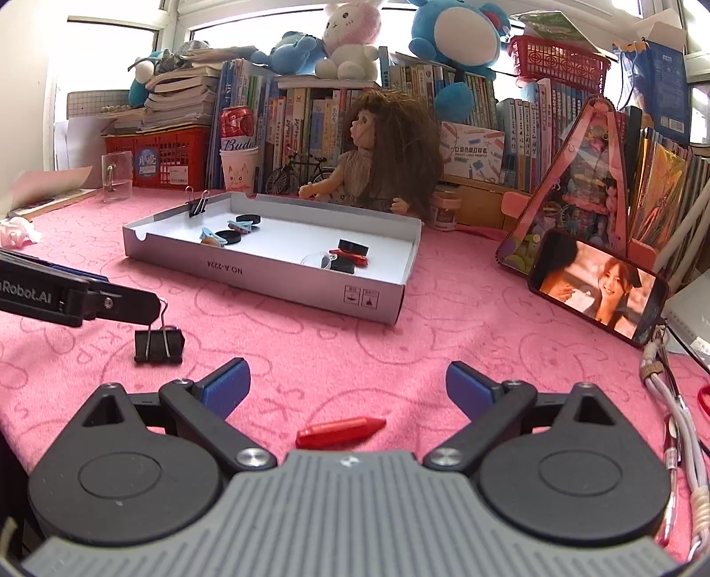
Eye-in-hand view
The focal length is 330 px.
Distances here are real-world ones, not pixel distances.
Tell me how far it is between the spot at pixel x=552, y=344 and the spot at pixel x=524, y=33.
The direct distance between the spot at pixel x=552, y=344 and the spot at pixel x=524, y=33 works out to 61.7 centimeters.

Range to the spot at pixel x=154, y=270?
Along the camera's viewing axis, the spot at pixel x=154, y=270 is 29.1 centimeters out.

If I'm looking through this camera, how far away is the spot at pixel x=82, y=181?
The spot at pixel x=82, y=181 lies at roughly 58.3 centimeters from the camera.

please estimate depth for the spot at pixel x=540, y=132
The spot at pixel x=540, y=132 sits 48.7 centimeters from the camera.

what is distance of the spot at pixel x=91, y=109 to the camera
The camera is separated from the spot at pixel x=91, y=109 by 60.7 centimeters.

